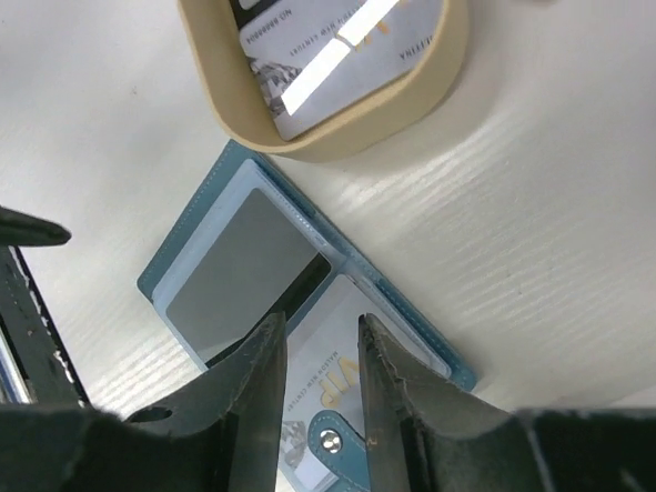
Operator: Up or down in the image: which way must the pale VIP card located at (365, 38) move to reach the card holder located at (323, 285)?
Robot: Down
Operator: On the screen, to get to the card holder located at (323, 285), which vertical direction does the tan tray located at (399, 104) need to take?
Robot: Down
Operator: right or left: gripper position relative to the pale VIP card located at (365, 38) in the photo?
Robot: Left
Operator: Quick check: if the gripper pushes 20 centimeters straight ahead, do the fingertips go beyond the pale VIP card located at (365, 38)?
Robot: Yes
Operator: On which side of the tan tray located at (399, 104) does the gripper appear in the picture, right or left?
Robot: Left
